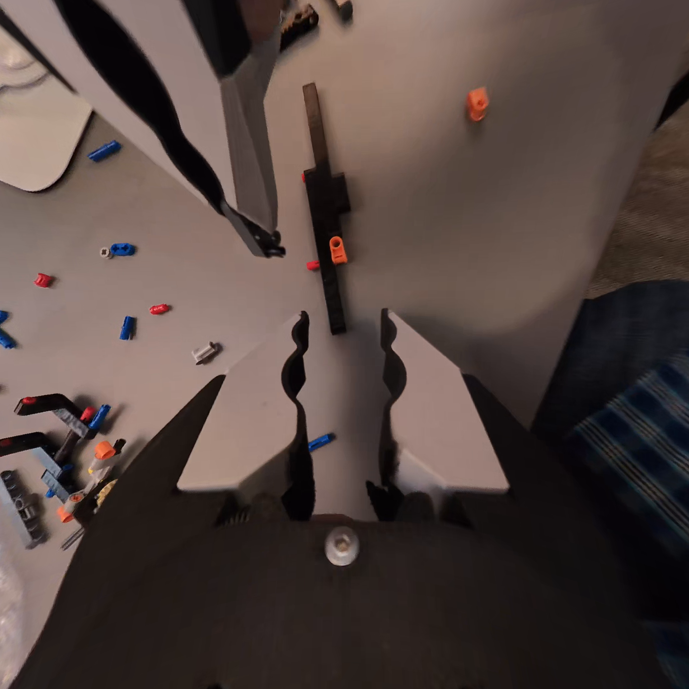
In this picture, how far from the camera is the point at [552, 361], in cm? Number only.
14.8

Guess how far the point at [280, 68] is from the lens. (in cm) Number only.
19.3

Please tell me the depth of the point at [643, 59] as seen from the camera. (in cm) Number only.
15.3

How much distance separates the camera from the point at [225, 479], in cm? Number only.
6.3

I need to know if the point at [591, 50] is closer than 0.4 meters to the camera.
yep

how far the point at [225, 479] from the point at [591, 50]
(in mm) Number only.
268

